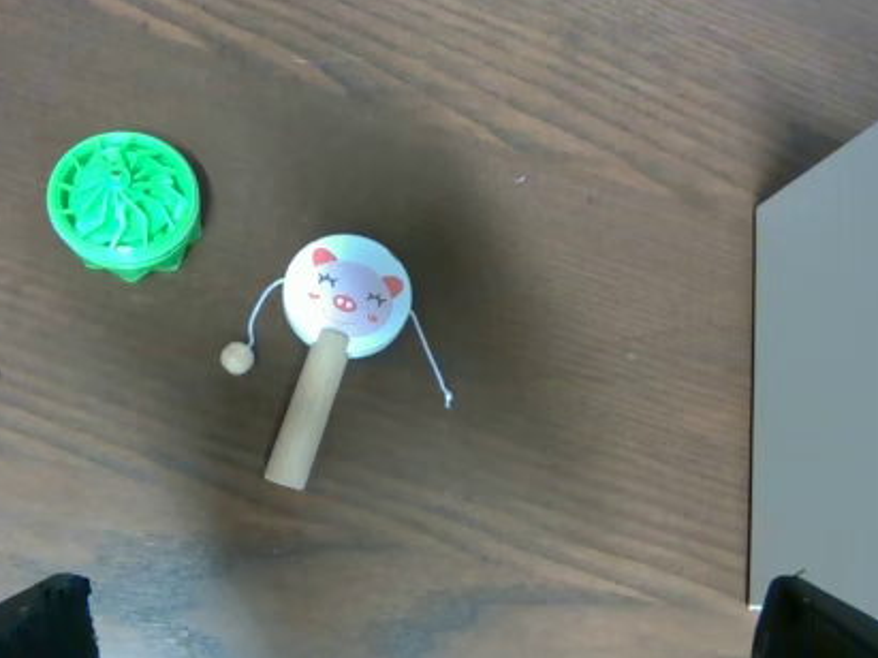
Q: If a push sent the green round toy at x=122, y=195 sliding toward the pig-faced rattle drum at x=347, y=283, which direction would it head from the camera's viewpoint, left or right?
A: Right.
Q: If image x increased to the left instead, would the x of the green round toy at x=122, y=195 minus the x of the pig-faced rattle drum at x=347, y=283 be positive or negative?
A: Positive.
